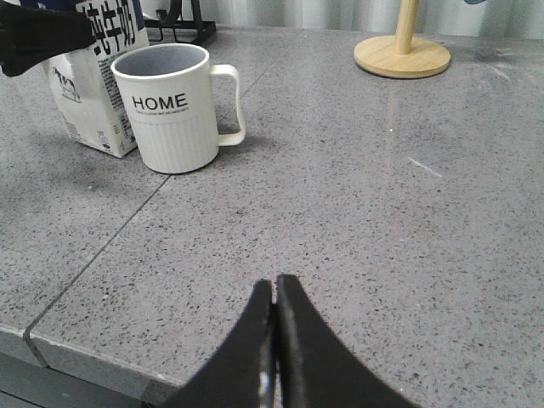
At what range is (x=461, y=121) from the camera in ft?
1.46

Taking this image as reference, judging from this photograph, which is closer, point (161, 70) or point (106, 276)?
point (106, 276)

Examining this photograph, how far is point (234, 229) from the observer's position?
33.0 cm

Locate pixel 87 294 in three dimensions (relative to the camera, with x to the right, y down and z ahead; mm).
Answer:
(-123, 68, 286)

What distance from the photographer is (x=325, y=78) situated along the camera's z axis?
1.808ft

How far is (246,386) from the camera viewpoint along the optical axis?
6.6 centimetres

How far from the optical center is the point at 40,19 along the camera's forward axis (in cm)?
30.7

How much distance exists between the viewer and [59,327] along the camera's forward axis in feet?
0.87

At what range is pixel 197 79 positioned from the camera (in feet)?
1.14

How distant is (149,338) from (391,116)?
1.110ft

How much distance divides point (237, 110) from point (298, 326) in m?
0.33

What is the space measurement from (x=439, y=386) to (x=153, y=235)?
221mm

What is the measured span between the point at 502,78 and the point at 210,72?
378 mm

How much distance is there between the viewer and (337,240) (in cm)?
31.4

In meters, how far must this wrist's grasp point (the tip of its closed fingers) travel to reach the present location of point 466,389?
0.16

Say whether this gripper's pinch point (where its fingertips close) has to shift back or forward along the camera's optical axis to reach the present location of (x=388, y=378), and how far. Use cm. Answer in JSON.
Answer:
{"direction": "forward", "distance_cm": 11.4}

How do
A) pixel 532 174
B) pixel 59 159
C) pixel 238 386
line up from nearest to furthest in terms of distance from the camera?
pixel 238 386 < pixel 532 174 < pixel 59 159

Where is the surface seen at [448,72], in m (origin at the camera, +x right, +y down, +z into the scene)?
(0.231, -0.157, 0.546)

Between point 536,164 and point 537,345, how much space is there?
197 mm

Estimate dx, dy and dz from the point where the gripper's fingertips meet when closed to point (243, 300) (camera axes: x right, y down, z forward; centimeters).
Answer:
(-2.0, 3.8, 15.9)

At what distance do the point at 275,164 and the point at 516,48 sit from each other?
1.428ft

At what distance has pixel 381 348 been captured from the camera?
24.5cm

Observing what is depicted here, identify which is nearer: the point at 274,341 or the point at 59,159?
the point at 274,341

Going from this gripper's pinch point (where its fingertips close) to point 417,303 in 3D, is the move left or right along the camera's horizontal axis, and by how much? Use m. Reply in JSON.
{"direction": "right", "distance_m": 0.091}

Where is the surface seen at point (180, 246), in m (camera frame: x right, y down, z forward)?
(-0.067, 0.039, 0.318)

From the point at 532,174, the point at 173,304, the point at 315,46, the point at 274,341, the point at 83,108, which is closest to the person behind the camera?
the point at 274,341

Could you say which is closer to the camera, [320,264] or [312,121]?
[320,264]
